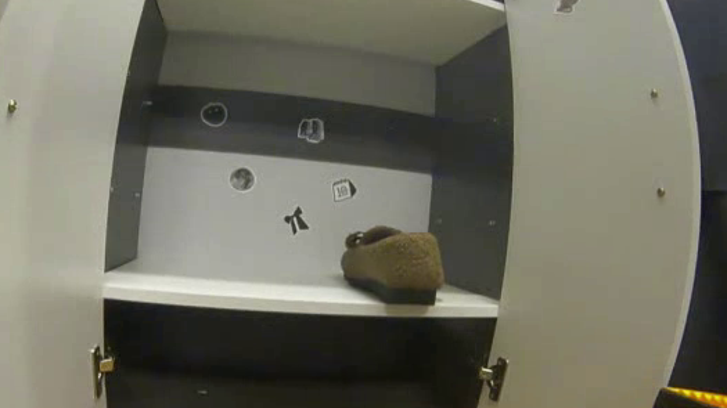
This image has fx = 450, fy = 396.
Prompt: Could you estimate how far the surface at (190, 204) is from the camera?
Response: 694 millimeters

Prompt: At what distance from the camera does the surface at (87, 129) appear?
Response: 313 millimeters

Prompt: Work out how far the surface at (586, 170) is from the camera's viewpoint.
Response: 398 millimeters

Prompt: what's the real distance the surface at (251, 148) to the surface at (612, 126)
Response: 552 millimeters

